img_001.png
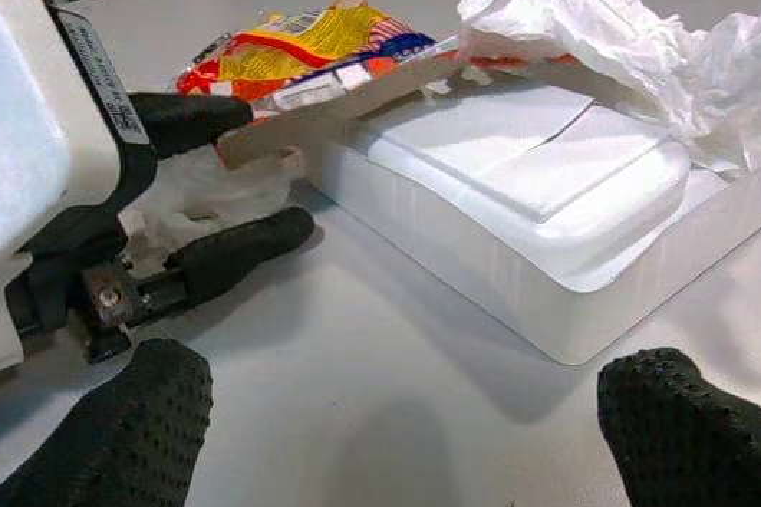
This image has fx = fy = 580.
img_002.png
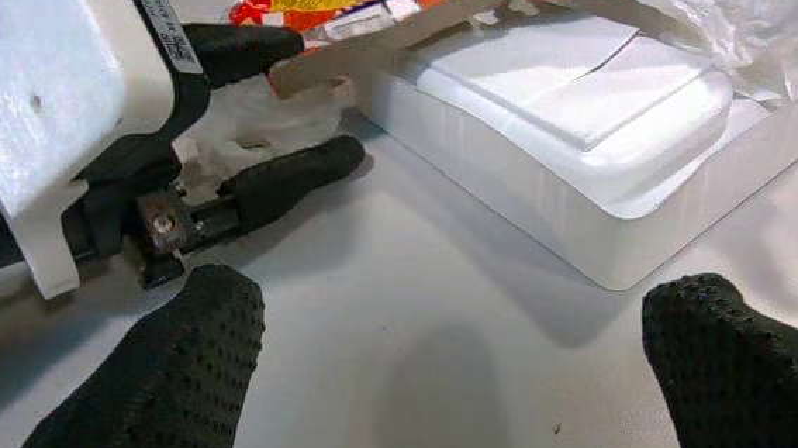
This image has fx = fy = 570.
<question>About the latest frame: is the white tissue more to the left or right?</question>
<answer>Right.</answer>
